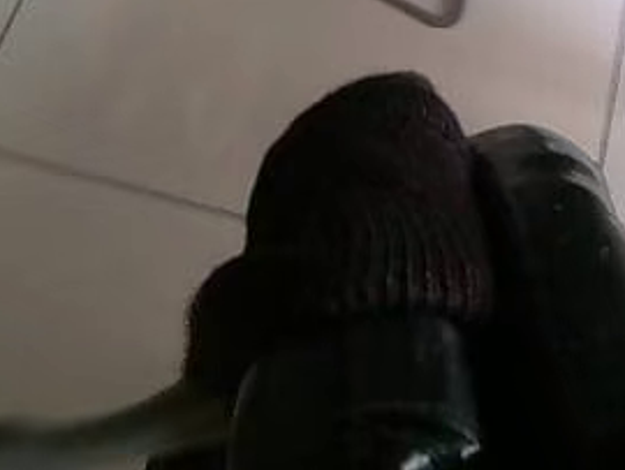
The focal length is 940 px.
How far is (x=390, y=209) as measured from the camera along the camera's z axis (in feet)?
0.220

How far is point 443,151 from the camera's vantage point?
0.244 ft

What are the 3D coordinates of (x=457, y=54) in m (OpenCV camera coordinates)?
(0.130, -0.161, 0.815)

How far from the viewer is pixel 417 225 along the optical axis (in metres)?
0.066

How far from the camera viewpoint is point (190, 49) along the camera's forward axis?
826 mm

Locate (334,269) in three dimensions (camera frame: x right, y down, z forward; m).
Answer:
(0.002, 0.002, 0.063)

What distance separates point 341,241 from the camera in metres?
0.065

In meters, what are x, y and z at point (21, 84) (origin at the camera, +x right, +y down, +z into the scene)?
(-0.255, -0.134, 0.827)

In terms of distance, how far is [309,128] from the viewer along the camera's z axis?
79 millimetres

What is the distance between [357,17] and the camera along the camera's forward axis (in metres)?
0.826

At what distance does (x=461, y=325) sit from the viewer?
0.064 meters

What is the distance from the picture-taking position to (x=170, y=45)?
828 millimetres
